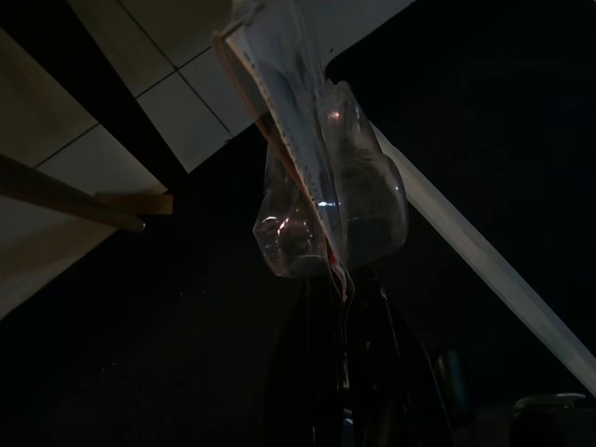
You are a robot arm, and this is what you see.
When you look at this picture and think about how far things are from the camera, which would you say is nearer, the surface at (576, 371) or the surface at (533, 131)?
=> surface at (576, 371)
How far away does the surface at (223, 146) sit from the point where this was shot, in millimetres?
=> 733
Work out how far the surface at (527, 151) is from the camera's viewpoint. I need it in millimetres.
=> 811
